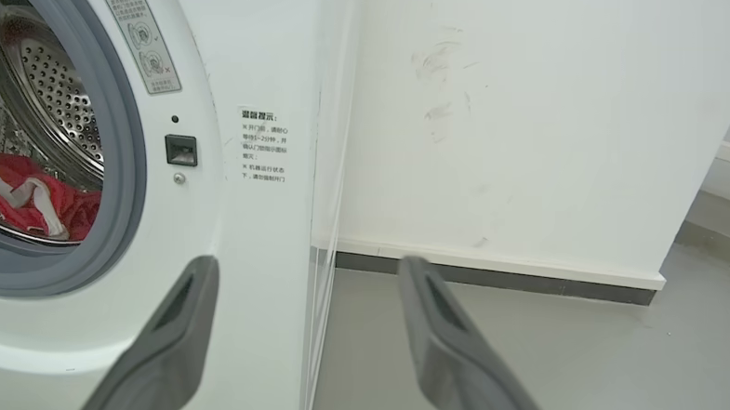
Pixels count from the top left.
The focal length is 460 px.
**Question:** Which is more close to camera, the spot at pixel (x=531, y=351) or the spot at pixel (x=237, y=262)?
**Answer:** the spot at pixel (x=237, y=262)

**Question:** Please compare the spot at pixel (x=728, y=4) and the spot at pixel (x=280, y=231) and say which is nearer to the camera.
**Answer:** the spot at pixel (x=280, y=231)

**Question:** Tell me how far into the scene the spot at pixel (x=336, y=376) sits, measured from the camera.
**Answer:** 0.767 metres

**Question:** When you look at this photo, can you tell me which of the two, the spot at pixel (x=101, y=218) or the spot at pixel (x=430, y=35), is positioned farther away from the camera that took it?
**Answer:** the spot at pixel (x=430, y=35)

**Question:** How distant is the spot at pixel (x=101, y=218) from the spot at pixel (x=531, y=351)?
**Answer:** 0.788 metres

